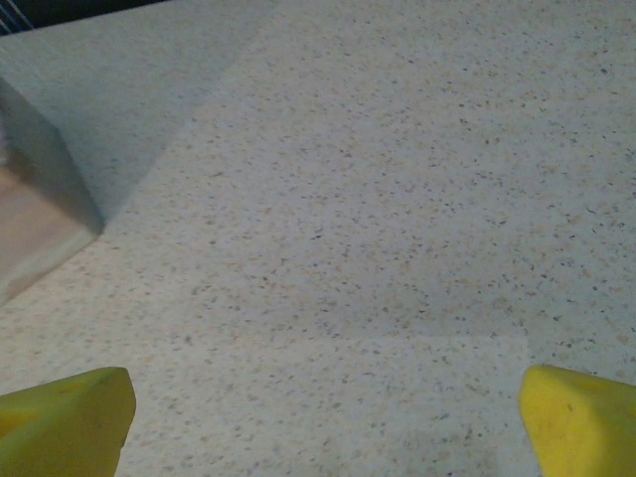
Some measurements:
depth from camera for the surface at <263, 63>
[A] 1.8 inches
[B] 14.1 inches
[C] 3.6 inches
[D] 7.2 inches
B

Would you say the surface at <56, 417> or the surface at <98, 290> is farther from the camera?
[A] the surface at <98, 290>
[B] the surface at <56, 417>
A

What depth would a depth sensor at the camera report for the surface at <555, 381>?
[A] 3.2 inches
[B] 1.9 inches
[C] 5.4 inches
A

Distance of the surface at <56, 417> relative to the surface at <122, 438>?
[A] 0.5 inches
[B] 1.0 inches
B

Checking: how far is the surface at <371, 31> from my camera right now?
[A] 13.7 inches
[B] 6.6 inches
A

